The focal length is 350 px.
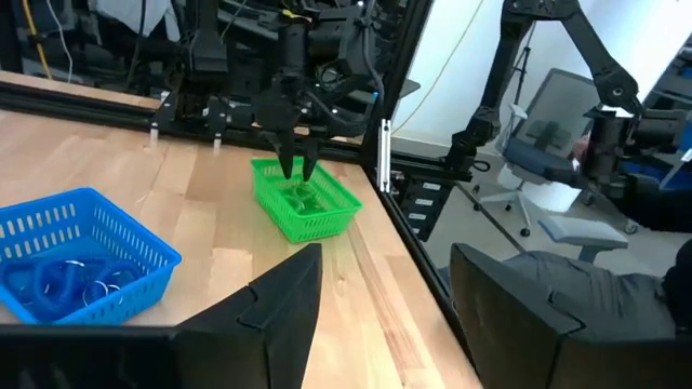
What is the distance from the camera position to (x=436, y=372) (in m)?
0.379

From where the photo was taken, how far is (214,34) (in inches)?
23.30

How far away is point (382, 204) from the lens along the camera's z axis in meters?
0.675

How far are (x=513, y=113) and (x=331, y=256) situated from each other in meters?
3.011

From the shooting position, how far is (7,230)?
32.9 centimetres

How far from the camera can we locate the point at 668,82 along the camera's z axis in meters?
2.945

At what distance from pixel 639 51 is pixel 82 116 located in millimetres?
3406

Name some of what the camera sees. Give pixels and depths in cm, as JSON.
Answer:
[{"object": "green tray", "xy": [329, 213], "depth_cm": 48.3}, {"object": "blue tray", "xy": [119, 270], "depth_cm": 35.4}, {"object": "blue spring keychains", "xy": [49, 283], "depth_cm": 32.2}]

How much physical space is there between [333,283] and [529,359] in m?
0.399

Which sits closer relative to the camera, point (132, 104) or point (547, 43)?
point (132, 104)

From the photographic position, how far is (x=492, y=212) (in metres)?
2.922

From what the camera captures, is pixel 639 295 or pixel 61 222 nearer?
pixel 61 222

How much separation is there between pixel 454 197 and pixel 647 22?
6.079 ft

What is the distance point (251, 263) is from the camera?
442 millimetres

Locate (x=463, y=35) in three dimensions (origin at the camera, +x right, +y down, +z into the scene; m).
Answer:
(0.966, -1.379, 2.938)

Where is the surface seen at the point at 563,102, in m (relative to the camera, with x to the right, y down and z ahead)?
(1.683, -0.754, 2.719)

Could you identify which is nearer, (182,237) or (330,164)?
(182,237)

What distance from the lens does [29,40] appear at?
1.808 m
